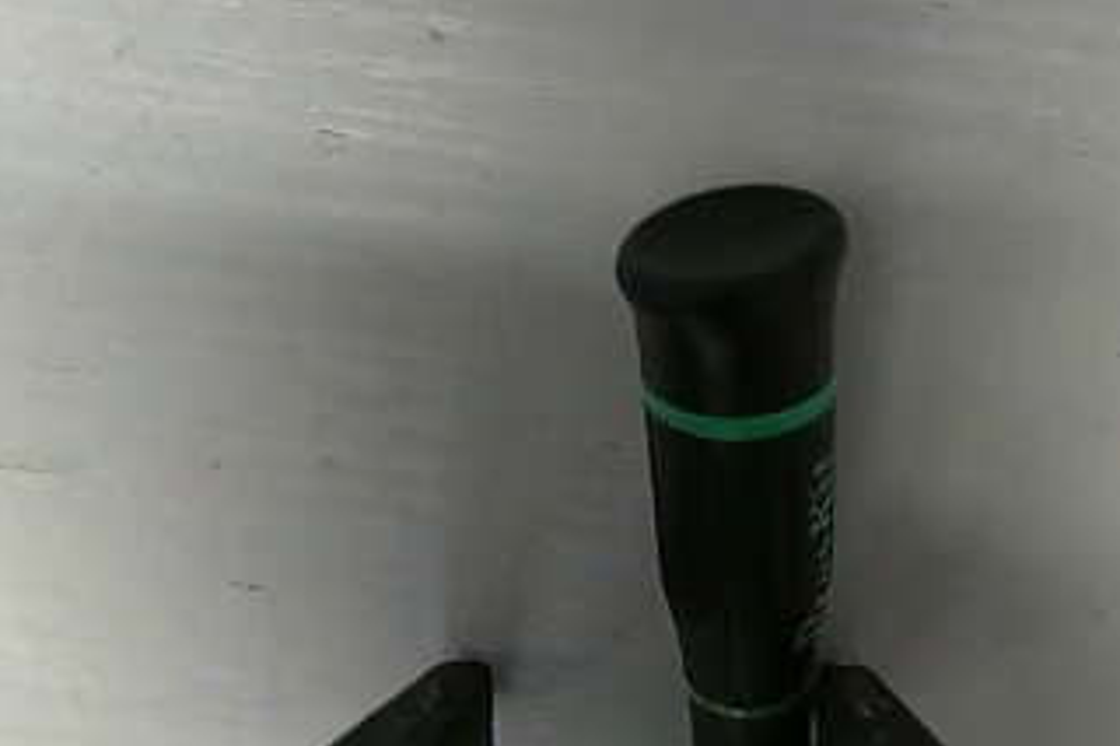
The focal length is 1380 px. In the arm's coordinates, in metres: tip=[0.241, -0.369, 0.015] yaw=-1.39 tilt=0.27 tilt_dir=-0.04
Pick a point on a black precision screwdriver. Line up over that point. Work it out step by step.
Black precision screwdriver: at (729, 278)
Going straight down, the gripper lands at: (648, 693)
Error right in the picture ~ 0.007 m
Error up in the picture ~ 0.056 m
Picture right, in the arm's axes = (cos(yaw), sin(yaw)) = (cos(-1.39), sin(-1.39)) = (0.180, -0.984)
Picture up, in the arm's axes = (-sin(yaw), cos(yaw)) = (0.984, 0.180)
Move = error right * picture right + error up * picture up = 0.007 * (0.180, -0.984) + 0.056 * (0.984, 0.180) = (0.056, 0.003) m
Goal = tip + move = (0.241, -0.369) + (0.056, 0.003) = (0.297, -0.366) m
Distance to move = sqrt(0.056**2 + 0.003**2) = 0.056 m
Lined up already (within 0.02 m)? 0.056 >= 0.02, so no
